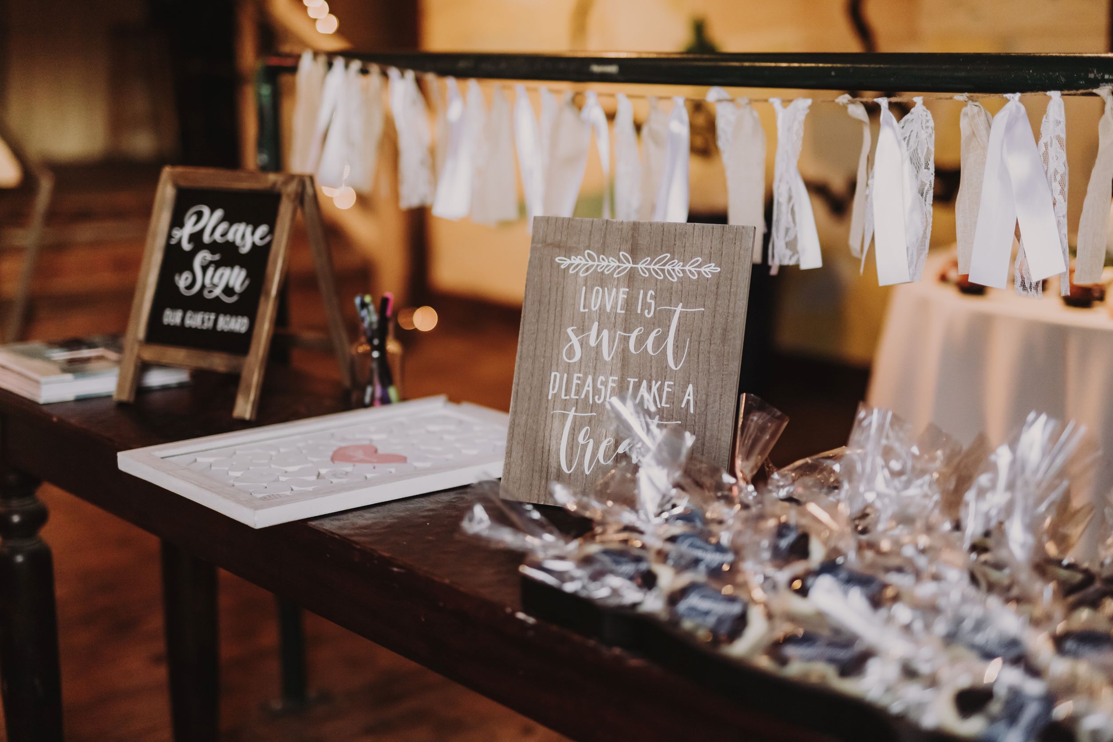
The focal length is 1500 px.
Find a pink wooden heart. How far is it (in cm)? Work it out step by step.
Pixel: (365, 455)
Edges: (333, 453), (405, 459)
Apparent size = √((405 - 333)² + (459 - 453)²) = 72 px
Physical size ≈ 8.1 cm
Distance = focal length · physical size / apparent size = 1500 · 8.1 / 72 = 168.8 cm
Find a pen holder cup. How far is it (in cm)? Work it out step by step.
Pixel: (371, 370)
Edges: (355, 406), (392, 333)
Apparent size = √((392 - 355)² + (406 - 333)²) = 82 px
Physical size ≈ 11.0 cm
Distance = focal length · physical size / apparent size = 1500 · 11.0 / 82 = 201.2 cm
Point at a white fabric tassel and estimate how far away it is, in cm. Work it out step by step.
Pixel: (1057, 192)
Edges: (1039, 295), (1059, 95)
Apparent size = √((1059 - 1039)² + (295 - 95)²) = 201 px
Physical size ≈ 20.5 cm
Distance = focal length · physical size / apparent size = 1500 · 20.5 / 201 = 153.0 cm
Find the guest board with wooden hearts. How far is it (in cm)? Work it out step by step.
Pixel: (329, 461)
Edges: (125, 471), (505, 440)
Apparent size = √((505 - 125)² + (471 - 440)²) = 381 px
Physical size ≈ 42.5 cm
Distance = focal length · physical size / apparent size = 1500 · 42.5 / 381 = 167.3 cm
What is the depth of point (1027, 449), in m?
1.304
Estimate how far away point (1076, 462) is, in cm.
132.7
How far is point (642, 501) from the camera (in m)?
1.379
